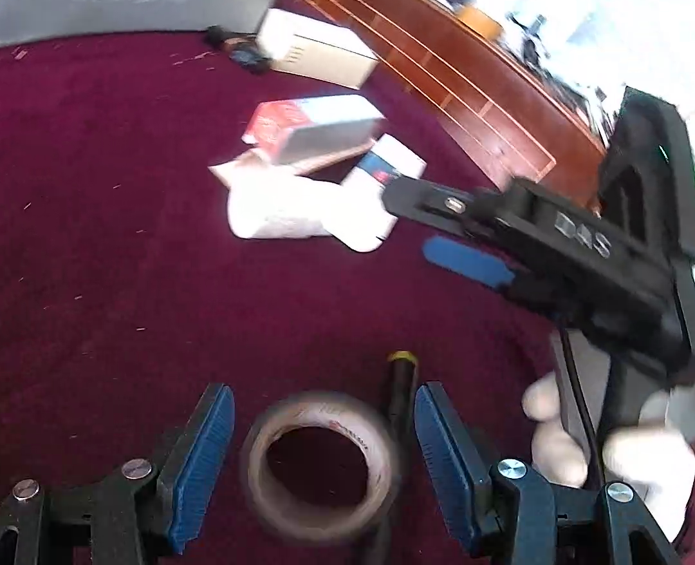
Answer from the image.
In this image, the depth of the spot at (540, 294) is roughly 20.8 centimeters.
In this image, the depth of the spot at (315, 32) is roughly 32.3 centimeters.
In this image, the depth of the spot at (268, 333) is roughly 17.2 centimeters.
In this image, the depth of the spot at (329, 379) is roughly 17.4 centimeters.
In this image, the depth of the spot at (515, 341) is roughly 26.2 centimeters.
In this image, the depth of the spot at (157, 289) is roughly 15.7 centimeters.
The spot at (434, 421) appears at a camera distance of 9.8 centimeters.
The estimated distance from the spot at (268, 333) to the spot at (434, 421) is 9.5 centimeters.
